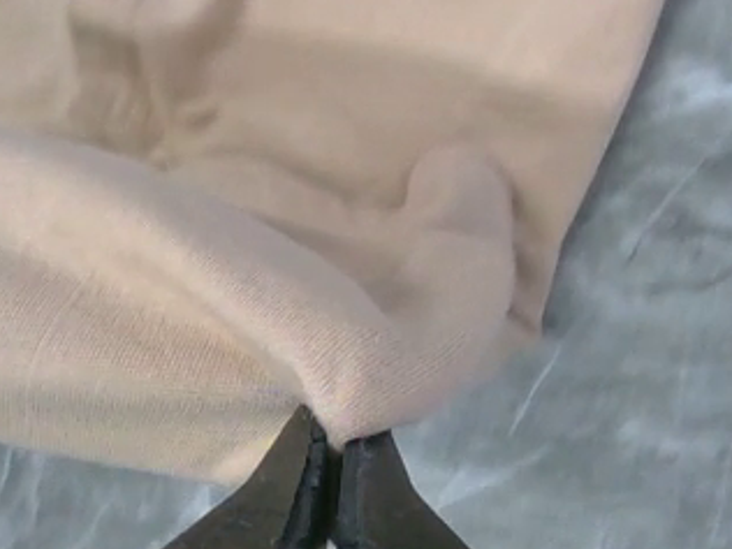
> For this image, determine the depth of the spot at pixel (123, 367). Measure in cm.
14.6
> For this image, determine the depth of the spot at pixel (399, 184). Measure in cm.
31.7
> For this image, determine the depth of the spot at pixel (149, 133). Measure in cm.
33.5
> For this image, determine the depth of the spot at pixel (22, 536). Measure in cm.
36.0
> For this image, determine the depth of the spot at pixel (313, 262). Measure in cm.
15.3
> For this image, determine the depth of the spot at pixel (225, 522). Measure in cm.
9.4
